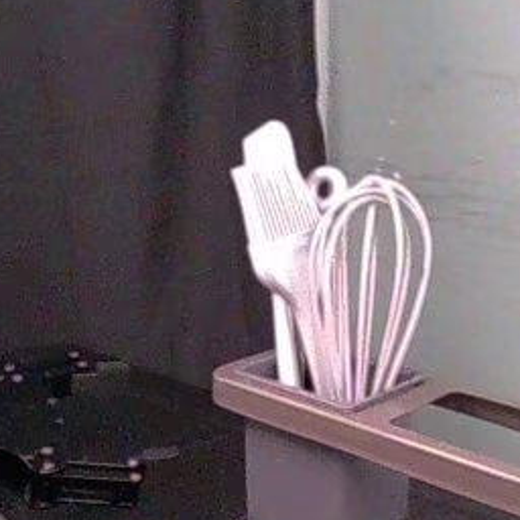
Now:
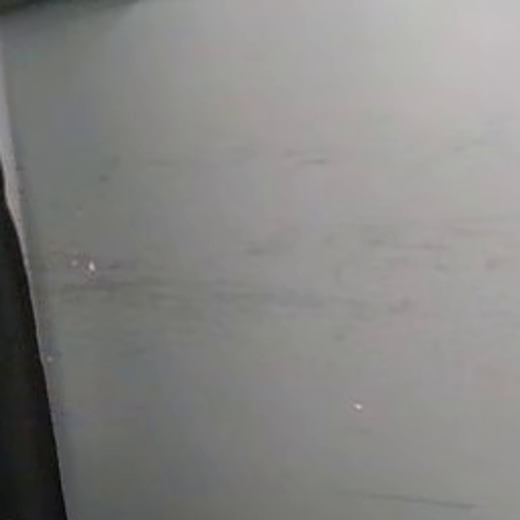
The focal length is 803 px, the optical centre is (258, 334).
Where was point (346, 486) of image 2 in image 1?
out of view
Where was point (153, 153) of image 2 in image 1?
[488, 64]
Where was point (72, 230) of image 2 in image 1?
[380, 137]
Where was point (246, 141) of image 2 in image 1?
out of view
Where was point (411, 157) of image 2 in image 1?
out of view
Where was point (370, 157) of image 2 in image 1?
out of view
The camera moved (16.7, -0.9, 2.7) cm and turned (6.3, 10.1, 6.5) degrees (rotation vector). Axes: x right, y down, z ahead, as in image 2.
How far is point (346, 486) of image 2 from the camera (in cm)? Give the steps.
Same point in image 1: out of view, so can't triangulate
Estimated depth ≈ 79.8 cm
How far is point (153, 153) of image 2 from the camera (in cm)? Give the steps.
Same point in image 1: (488, 64)
Lens distortion: small
With the camera's turn undone = (488, 64) rotated by (-6.3, -10.1, -6.5) degrees = (311, 151)
Parallax in x = 311 − 153 = 158 px
Pixels from centre = 311 − 258 = 53 px
Depth = (focal length × move right − pixels from centre × move ahead) ÷ parallax = (803 × 16.7 − 53 × 2.7) ÷ 158 = (13410.1 − 143.1) ÷ 158 = 13267 ÷ 158 = 84.0 cm
